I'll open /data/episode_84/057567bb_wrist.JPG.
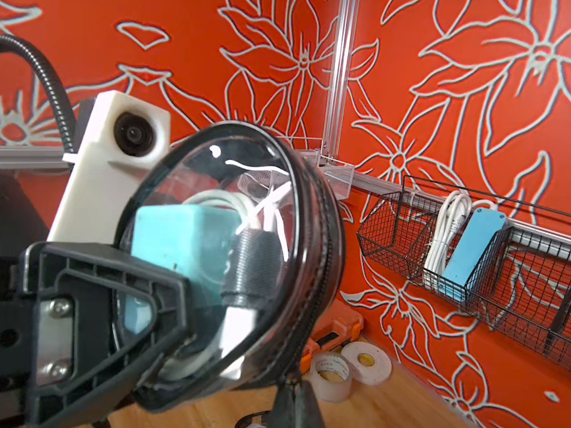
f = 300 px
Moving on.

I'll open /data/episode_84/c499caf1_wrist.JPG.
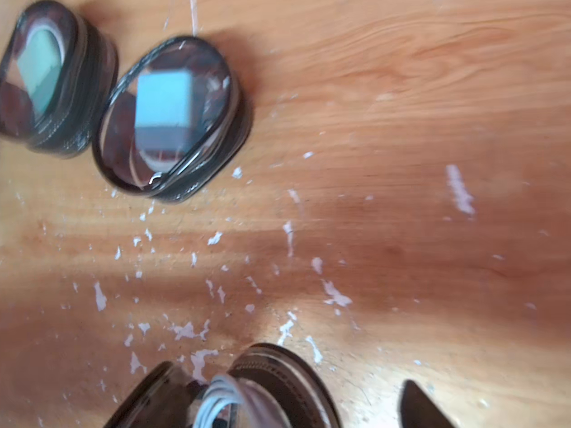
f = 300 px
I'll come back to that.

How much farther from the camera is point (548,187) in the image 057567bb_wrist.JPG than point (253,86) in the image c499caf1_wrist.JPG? 273 mm.
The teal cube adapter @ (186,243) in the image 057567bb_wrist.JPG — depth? Approximately 100 mm.
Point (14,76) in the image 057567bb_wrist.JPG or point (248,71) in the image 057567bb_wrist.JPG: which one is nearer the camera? Point (14,76) in the image 057567bb_wrist.JPG.
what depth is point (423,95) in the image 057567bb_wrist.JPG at Approximately 659 mm.
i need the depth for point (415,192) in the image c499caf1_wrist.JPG Approximately 179 mm.
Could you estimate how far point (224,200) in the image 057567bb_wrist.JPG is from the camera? Approximately 110 mm.
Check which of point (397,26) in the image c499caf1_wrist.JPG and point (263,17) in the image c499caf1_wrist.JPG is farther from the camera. Point (263,17) in the image c499caf1_wrist.JPG.
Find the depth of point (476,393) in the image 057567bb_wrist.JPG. Approximately 629 mm.
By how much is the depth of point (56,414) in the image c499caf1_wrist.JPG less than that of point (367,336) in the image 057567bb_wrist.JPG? 639 mm.
